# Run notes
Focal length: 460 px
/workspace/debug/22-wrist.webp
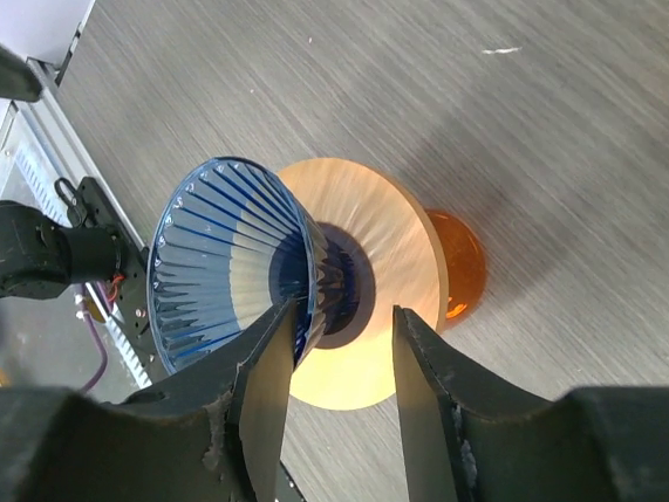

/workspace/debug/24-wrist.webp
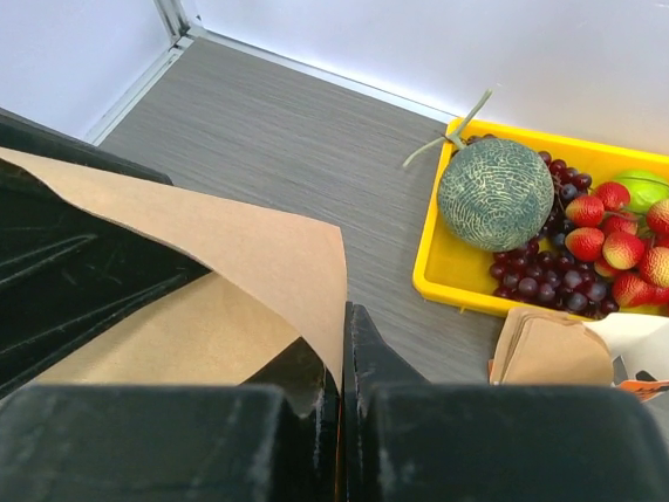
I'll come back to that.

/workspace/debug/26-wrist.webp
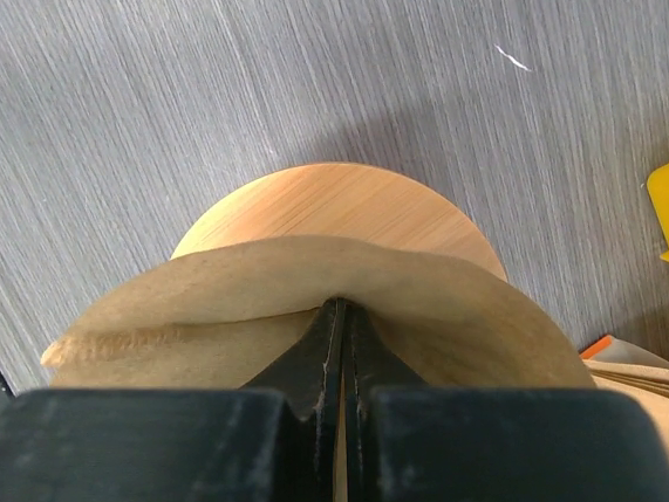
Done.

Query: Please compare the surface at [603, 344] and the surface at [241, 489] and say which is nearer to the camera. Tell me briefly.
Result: Going with the surface at [241, 489].
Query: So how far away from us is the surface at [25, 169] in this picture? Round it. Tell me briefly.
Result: 11 inches or so.
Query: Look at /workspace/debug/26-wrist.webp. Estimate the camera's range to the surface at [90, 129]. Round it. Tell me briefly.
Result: Close to 11 inches.
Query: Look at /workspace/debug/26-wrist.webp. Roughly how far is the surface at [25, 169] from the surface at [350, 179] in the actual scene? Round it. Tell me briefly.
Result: approx 9 inches
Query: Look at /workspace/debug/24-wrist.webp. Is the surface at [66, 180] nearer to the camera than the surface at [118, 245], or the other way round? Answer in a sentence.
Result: It's the surface at [66, 180].
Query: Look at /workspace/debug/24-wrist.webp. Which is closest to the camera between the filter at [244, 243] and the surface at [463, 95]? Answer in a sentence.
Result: The filter at [244, 243] sits closer.
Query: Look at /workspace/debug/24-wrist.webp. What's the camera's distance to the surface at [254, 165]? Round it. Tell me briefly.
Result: 26 inches or so.
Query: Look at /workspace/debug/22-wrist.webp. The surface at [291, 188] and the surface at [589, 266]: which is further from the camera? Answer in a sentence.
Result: I think the surface at [589, 266].
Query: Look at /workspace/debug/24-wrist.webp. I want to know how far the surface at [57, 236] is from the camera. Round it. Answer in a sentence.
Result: I'd estimate 4 inches.
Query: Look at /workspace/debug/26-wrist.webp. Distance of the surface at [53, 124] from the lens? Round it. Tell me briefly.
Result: Somewhere near 11 inches.
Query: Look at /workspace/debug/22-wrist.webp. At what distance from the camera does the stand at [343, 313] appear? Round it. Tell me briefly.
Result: Close to 8 inches.
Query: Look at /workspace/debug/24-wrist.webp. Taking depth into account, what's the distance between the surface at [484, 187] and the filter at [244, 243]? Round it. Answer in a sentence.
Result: The distance is about 15 inches.
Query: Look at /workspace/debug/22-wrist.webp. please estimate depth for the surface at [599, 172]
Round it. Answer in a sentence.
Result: It's about 11 inches away.
